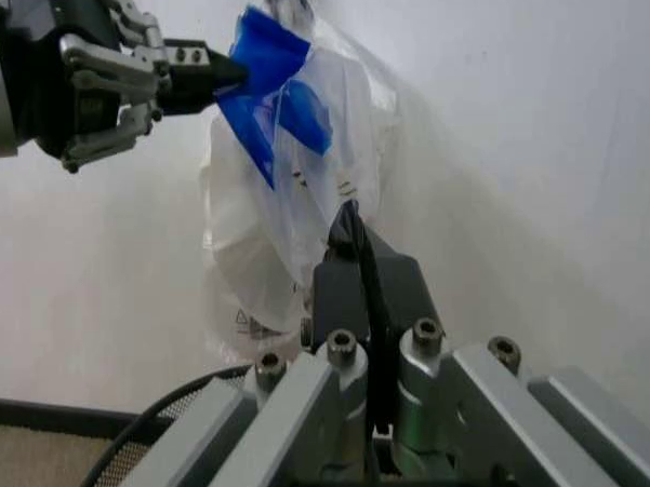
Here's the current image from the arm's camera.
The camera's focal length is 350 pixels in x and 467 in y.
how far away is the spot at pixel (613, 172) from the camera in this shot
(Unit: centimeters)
43.0 centimeters.
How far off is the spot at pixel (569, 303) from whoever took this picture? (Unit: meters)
0.476 meters.
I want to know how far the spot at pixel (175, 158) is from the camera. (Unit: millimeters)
529 millimeters.
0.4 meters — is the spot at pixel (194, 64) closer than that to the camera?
Yes.
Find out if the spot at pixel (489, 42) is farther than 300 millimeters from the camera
Yes.
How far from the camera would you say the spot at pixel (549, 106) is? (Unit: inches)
16.8 inches.
